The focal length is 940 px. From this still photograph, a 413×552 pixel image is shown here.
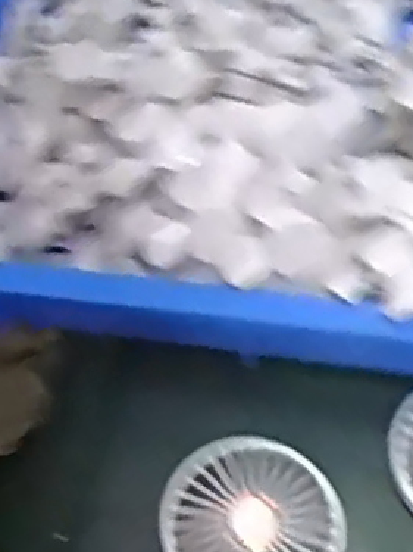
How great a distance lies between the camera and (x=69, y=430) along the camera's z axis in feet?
3.663

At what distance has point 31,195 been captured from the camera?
52.8cm

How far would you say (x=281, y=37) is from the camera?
63.2 cm

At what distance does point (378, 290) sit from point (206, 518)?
0.473 ft

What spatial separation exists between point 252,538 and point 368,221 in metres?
0.173

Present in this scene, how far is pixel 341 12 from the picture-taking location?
63.9 cm

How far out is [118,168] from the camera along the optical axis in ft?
1.648

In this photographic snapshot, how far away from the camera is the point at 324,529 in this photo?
0.478m

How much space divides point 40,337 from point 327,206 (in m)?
0.678

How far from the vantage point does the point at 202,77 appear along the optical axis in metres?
0.533

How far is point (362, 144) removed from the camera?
0.546m

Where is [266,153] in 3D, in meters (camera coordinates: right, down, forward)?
(0.033, -0.066, 0.508)

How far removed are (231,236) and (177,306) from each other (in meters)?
0.046

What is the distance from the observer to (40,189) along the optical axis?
1.719ft

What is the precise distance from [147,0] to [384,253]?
281 millimetres

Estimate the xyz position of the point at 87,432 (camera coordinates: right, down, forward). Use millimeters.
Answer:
(-142, 185, 1119)

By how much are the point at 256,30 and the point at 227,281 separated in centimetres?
22.8

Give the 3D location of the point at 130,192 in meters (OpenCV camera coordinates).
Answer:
(-0.041, -0.045, 0.498)
